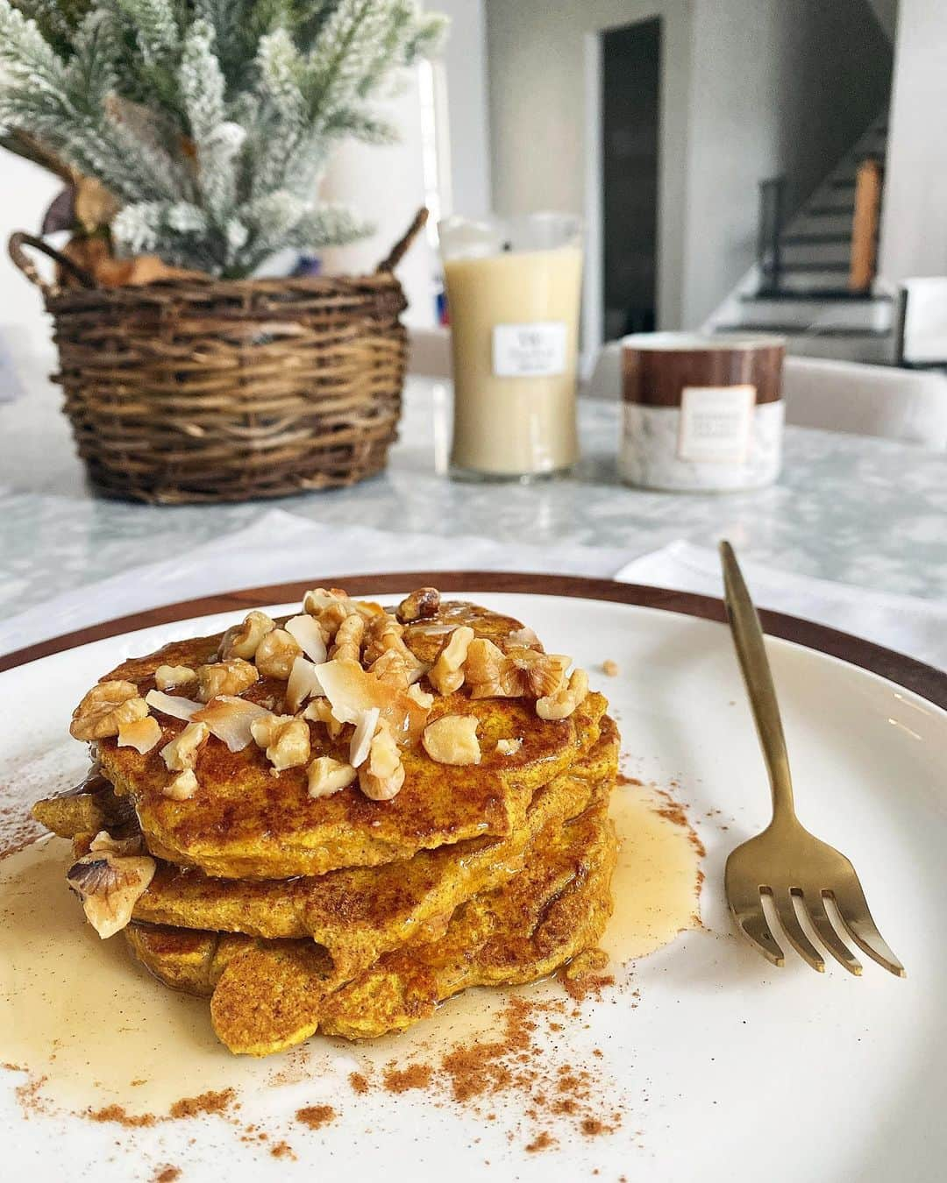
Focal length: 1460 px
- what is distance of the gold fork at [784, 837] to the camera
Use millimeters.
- 402 millimeters.
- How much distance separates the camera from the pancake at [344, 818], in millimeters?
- Its depth is about 356 millimeters.
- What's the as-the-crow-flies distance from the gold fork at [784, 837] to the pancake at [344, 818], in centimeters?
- roughly 12.6 centimeters
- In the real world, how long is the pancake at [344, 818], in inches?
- Best guess, 4.6 inches.
